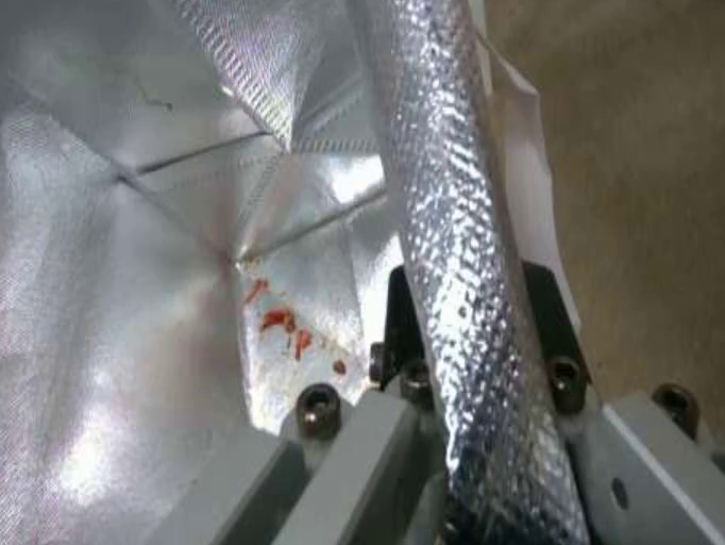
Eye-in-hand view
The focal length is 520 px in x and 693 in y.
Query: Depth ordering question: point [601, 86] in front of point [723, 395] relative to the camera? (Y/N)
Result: N
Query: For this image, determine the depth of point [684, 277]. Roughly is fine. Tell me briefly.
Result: About 723 mm from the camera.
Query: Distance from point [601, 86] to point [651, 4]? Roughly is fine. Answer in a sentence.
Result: It's about 225 mm.
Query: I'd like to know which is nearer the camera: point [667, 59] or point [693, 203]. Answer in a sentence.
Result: Point [693, 203] is in front.
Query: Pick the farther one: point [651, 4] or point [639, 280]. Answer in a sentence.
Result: Point [651, 4], it's more distant.
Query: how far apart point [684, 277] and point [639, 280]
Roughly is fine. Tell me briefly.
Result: Close to 63 mm.
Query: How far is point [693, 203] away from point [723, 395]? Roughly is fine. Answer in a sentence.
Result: That's roughly 260 mm.
